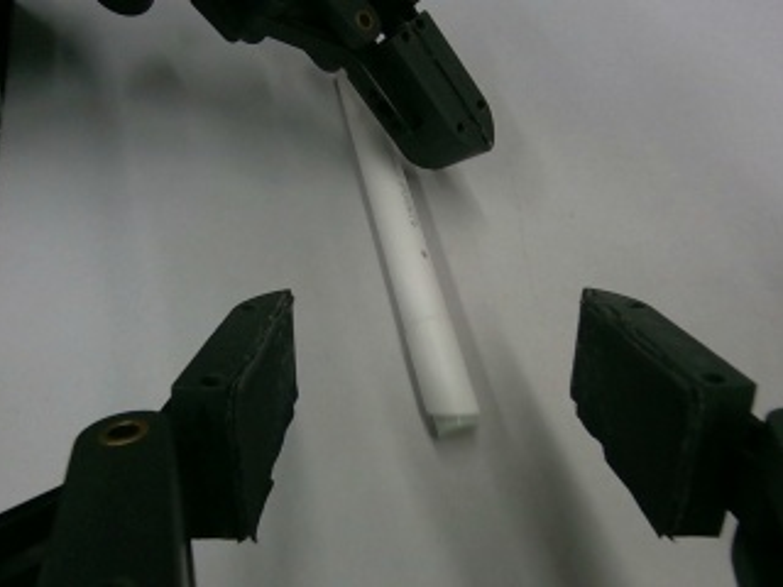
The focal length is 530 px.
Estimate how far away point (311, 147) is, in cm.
18.5
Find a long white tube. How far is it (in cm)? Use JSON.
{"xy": [436, 358], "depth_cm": 14.0}
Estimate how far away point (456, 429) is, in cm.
13.2
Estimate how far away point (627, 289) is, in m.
0.147
